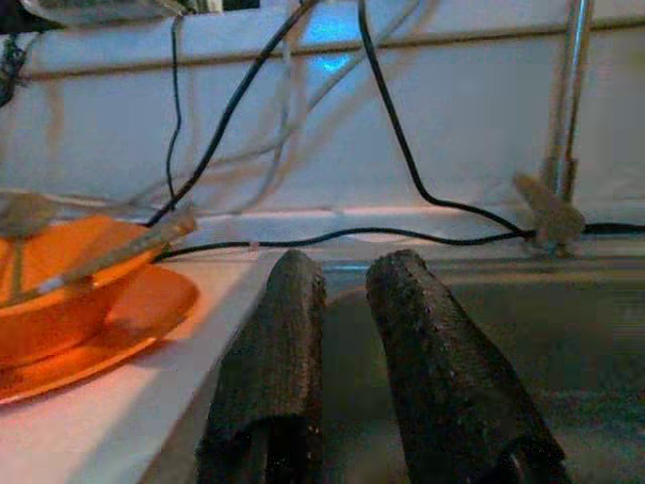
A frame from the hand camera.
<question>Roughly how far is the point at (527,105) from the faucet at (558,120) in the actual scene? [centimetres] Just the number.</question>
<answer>4.2</answer>
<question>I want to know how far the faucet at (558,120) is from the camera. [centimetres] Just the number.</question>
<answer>35.7</answer>
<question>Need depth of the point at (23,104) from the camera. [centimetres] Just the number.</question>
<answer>44.9</answer>
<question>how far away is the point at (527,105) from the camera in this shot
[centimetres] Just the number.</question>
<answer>39.0</answer>
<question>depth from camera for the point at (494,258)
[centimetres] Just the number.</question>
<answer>38.2</answer>
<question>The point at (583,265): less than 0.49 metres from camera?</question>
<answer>Yes.</answer>
